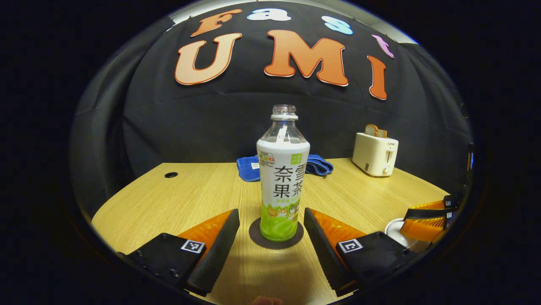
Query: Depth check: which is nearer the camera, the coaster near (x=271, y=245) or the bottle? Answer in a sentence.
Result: Between the coaster near (x=271, y=245) and the bottle, the lens is nearest to the bottle.
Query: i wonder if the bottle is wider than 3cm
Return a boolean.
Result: True
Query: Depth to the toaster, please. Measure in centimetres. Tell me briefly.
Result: The toaster is at a depth of 37.1cm.
